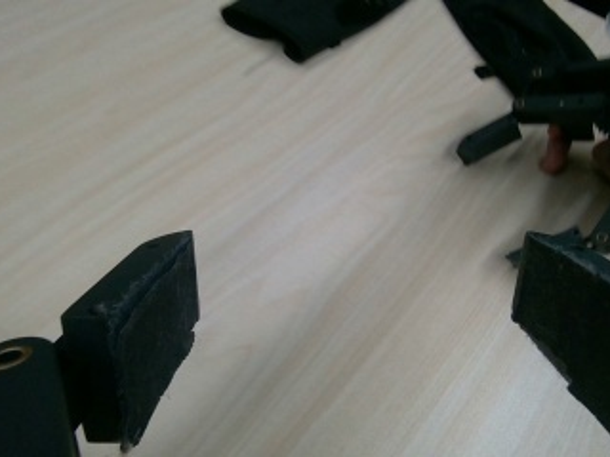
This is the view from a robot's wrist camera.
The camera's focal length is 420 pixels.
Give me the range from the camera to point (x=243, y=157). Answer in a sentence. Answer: The range from the camera to point (x=243, y=157) is 27.7 cm.
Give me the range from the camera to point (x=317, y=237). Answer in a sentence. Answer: The range from the camera to point (x=317, y=237) is 25.0 cm.
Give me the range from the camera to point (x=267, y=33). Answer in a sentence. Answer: The range from the camera to point (x=267, y=33) is 33.9 cm.
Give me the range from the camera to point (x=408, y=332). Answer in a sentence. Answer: The range from the camera to point (x=408, y=332) is 22.4 cm.
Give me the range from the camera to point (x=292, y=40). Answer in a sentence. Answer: The range from the camera to point (x=292, y=40) is 33.2 cm.
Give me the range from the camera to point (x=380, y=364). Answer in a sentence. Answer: The range from the camera to point (x=380, y=364) is 21.5 cm.
